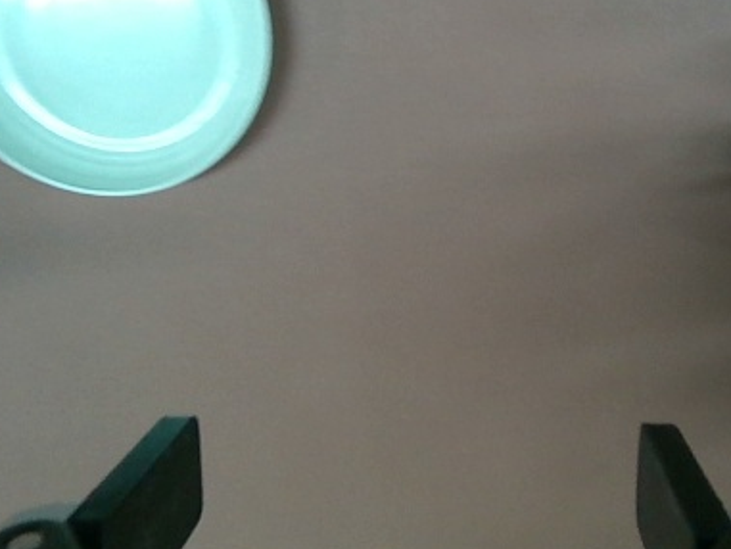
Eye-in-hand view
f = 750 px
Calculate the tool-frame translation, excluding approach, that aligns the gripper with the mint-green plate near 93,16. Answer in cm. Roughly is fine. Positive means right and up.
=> [-22, 14]
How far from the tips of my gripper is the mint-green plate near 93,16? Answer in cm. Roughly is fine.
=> 39
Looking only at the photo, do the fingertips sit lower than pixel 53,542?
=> no
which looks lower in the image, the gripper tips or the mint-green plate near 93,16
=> the gripper tips
